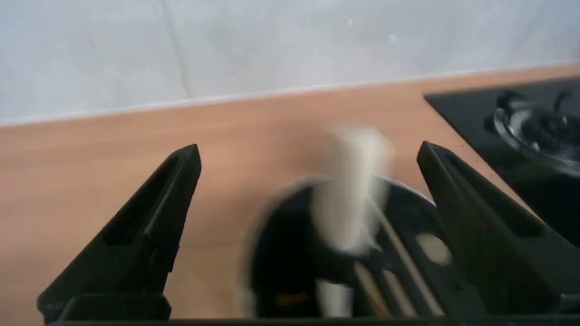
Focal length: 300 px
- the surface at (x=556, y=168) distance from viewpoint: 0.44 m
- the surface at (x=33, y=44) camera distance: 0.49 m
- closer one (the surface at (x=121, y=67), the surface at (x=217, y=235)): the surface at (x=217, y=235)
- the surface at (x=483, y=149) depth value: 0.48 m
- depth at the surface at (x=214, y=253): 0.38 m
